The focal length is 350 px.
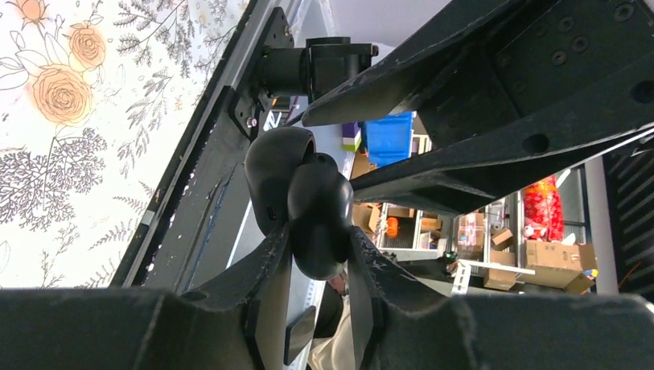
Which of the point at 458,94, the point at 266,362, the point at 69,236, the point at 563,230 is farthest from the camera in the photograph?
the point at 563,230

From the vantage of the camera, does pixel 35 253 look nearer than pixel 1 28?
No

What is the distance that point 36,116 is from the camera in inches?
8.62

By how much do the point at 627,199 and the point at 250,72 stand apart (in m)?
4.63

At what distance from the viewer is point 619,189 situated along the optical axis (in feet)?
12.58

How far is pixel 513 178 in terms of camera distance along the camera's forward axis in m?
0.16

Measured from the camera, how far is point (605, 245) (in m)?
3.72

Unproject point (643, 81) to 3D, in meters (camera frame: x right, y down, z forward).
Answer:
(0.102, -0.033, 0.112)

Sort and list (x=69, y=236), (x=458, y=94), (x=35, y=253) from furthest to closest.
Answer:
(x=69, y=236), (x=35, y=253), (x=458, y=94)

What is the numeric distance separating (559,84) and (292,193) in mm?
120

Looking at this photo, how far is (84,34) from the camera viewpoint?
0.24 meters

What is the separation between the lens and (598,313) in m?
0.03

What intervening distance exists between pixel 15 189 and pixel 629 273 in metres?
4.61

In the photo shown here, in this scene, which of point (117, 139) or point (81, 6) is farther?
point (117, 139)

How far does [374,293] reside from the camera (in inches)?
2.99

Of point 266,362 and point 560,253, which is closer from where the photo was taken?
point 266,362

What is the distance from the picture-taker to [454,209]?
17.7cm

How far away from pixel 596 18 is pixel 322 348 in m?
1.05

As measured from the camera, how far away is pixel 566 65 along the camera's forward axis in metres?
0.14

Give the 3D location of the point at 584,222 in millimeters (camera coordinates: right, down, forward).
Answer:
(2902, 422, 3887)

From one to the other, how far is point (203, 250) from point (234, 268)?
0.32 m

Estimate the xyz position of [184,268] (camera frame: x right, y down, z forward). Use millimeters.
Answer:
(-152, 89, 365)

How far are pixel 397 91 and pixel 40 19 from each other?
229mm
